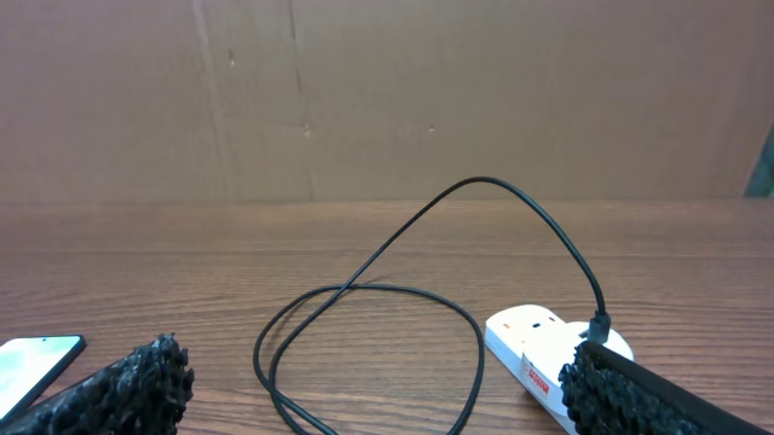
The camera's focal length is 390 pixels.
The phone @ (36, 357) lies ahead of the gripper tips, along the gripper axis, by 19 cm.
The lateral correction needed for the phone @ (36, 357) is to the left.
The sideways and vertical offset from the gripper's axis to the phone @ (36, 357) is 31 cm left and 18 cm down.
